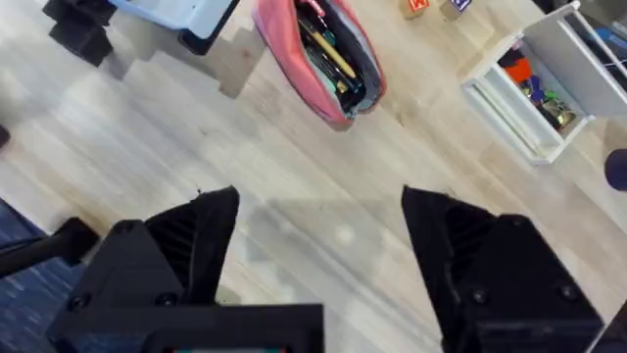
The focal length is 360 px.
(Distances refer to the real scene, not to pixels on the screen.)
Measured point to point, the spot at pixel (503, 30) and the spot at pixel (36, 297) are 62.0 in apart.
Measured point to point, the open pink bag at (323, 58) and the spot at pixel (535, 37) are 12.4 in apart.
Measured point to point, the spot at pixel (611, 16) and the spot at pixel (571, 19) are 57.0 in apart.
Measured point to point, the spot at pixel (334, 140) and the spot at pixel (170, 97) are 9.6 in apart.
Relative to the camera, the spot at pixel (36, 297) is deeper than the open pink bag at (323, 58) by 28.3 in.
